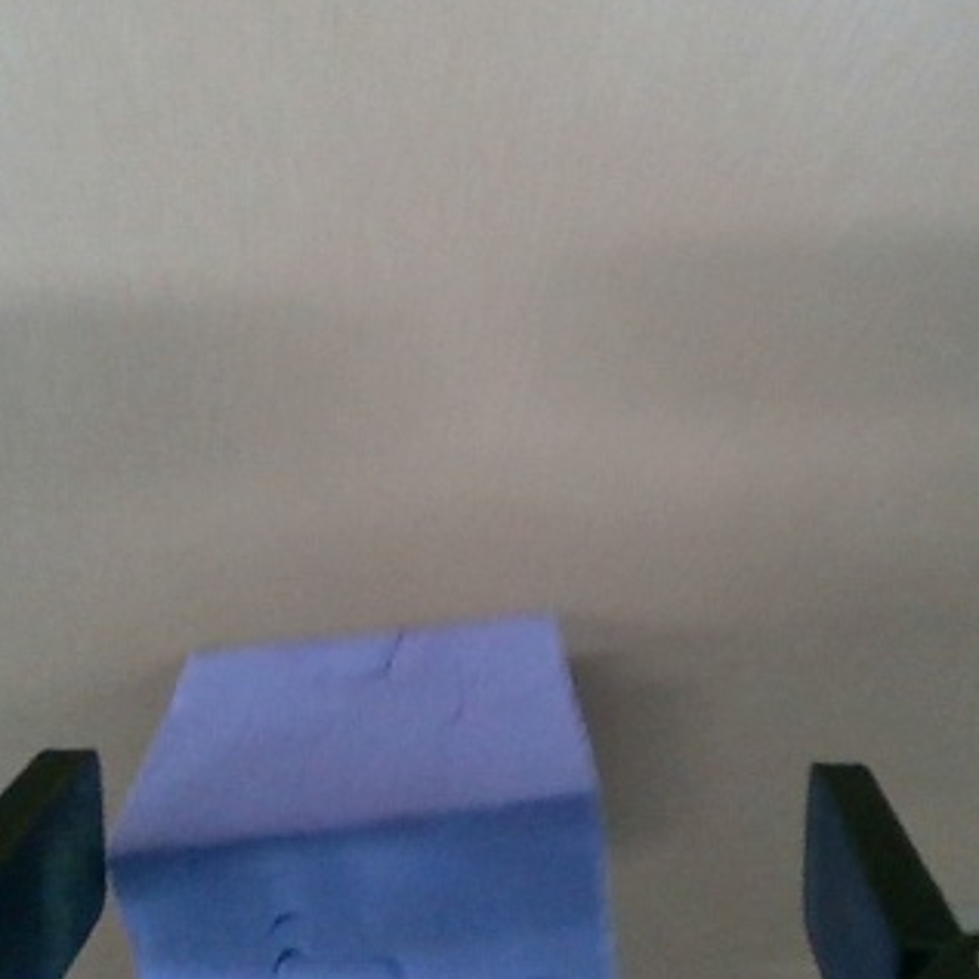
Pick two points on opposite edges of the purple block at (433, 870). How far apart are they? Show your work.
Actual size ≈ 5.9 cm
Edges: (122, 905), (604, 852)
Size in the image = √((604 − 122)² + (905 − 852)²) = 485 px
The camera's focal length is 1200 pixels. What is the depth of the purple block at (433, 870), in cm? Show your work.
Distance from the camera = focal length × actual size / size in the image = 1200 × 5.9 / 485 = 14.6 cm
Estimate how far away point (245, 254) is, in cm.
19.2
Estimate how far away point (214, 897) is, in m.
0.14
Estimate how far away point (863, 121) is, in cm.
19.5
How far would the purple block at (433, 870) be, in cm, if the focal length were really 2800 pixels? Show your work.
Distance from the camera = focal length × actual size / size in the image = 2800 × 5.9 / 485 = 34.1 cm
